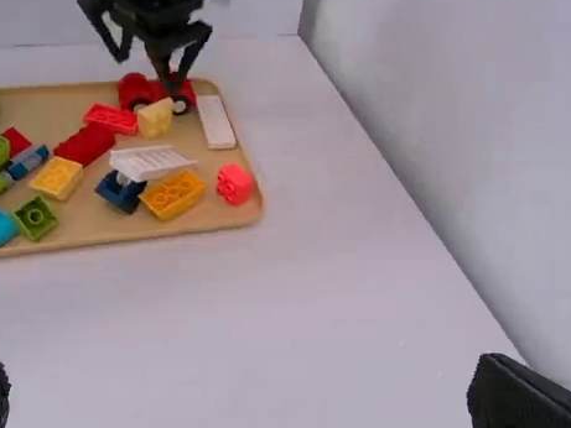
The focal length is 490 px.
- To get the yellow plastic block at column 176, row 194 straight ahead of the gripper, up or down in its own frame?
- Down
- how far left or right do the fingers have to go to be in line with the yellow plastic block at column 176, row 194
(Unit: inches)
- 2.6 in to the left
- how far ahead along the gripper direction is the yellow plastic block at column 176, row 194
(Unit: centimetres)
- Roughly 37.4 cm
